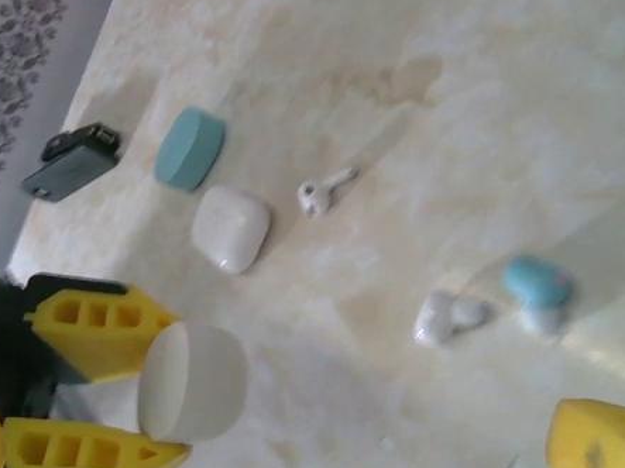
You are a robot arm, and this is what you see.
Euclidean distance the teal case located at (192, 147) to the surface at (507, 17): 20.8 centimeters
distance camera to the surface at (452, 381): 21.9 centimeters
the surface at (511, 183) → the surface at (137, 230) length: 30.8 centimeters
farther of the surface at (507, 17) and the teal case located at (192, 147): the teal case located at (192, 147)
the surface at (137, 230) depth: 43.9 centimeters
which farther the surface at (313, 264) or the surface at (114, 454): the surface at (313, 264)
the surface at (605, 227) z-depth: 19.5 centimeters
